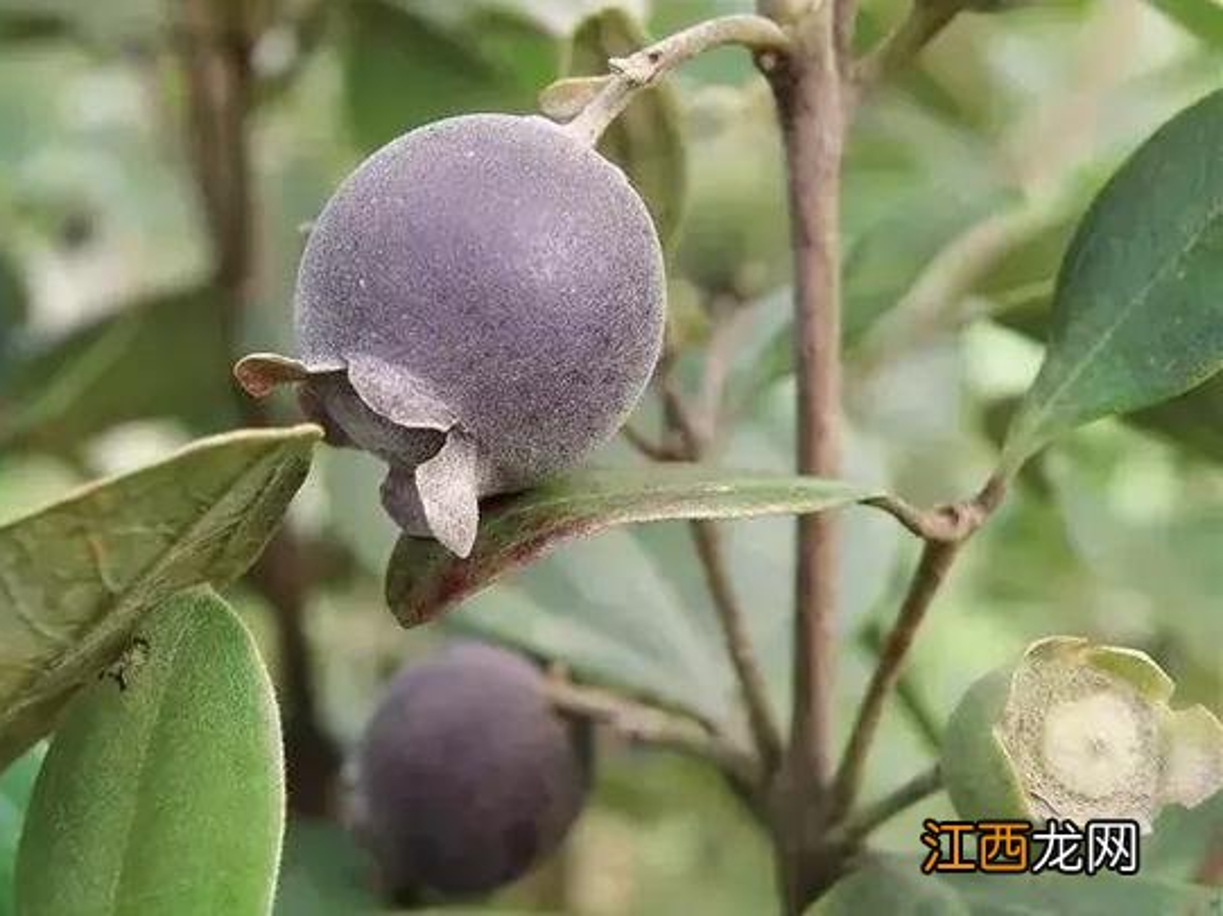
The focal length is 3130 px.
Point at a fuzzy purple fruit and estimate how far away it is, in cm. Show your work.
Position in the image: (473, 315)
Endpoints: (387, 505), (573, 139)
Size in the image = √((573 - 387)² + (505 - 139)²) = 411 px
Actual size ≈ 1.4 cm
Distance from the camera = focal length × actual size / size in the image = 3130 × 1.4 / 411 = 10.7 cm
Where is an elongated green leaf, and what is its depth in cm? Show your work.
Position in the image: (584, 516)
Endpoints: (389, 571), (873, 494)
Size in the image = √((873 - 389)² + (571 - 494)²) = 490 px
Actual size ≈ 1.7 cm
Distance from the camera = focal length × actual size / size in the image = 3130 × 1.7 / 490 = 10.9 cm
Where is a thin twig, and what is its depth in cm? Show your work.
Position in the image: (724, 582)
Endpoints: (661, 360), (774, 767)
Size in the image = √((774 - 661)² + (767 - 360)²) = 422 px
Actual size ≈ 1.9 cm
Distance from the camera = focal length × actual size / size in the image = 3130 × 1.9 / 422 = 14.1 cm
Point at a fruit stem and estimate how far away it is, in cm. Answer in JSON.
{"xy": [670, 59], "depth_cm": 11.2}
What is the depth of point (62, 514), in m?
0.102
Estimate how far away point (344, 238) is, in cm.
10.5
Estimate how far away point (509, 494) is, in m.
0.113
